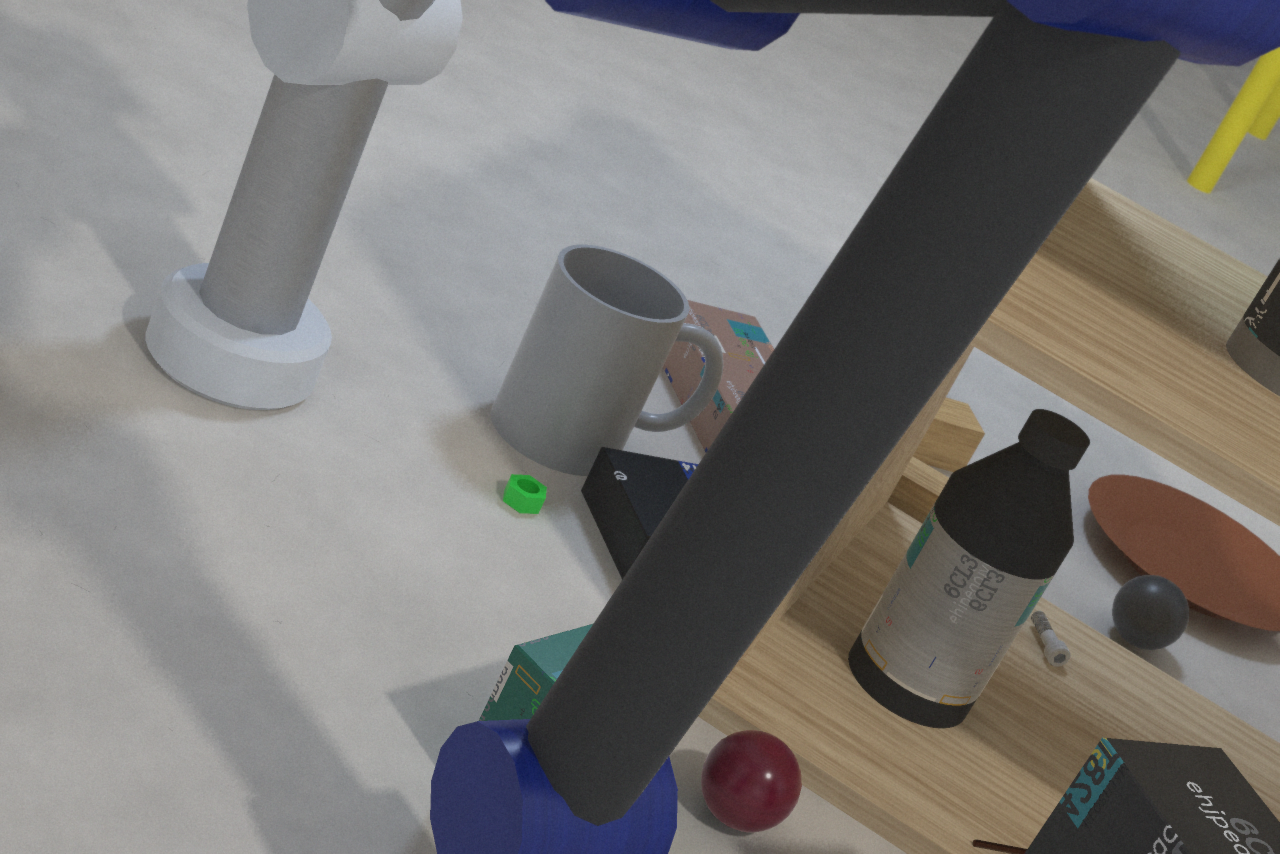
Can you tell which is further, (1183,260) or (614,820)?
(1183,260)

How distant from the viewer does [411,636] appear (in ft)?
2.839

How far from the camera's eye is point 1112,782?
67.8 cm

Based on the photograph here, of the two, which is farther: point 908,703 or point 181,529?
point 908,703

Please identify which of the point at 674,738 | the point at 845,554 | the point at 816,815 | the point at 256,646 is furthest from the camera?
the point at 845,554

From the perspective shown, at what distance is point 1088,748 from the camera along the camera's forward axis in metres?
0.994

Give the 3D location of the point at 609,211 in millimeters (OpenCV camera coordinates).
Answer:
(-21, -149, 1368)

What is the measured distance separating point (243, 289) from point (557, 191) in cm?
44.4

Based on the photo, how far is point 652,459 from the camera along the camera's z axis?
1.026 m

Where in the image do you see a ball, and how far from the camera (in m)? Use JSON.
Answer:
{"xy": [751, 781], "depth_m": 0.818}

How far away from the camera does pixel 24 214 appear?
3.405ft

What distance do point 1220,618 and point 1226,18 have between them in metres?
0.808

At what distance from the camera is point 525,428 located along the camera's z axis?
1.033m

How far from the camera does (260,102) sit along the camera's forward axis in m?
1.283

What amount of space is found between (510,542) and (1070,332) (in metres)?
0.296

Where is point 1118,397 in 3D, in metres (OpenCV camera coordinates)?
(0.189, -0.012, 0.780)

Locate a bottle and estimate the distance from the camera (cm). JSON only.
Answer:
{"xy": [972, 576], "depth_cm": 91.0}

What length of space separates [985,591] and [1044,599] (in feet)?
0.699

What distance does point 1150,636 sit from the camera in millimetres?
1115
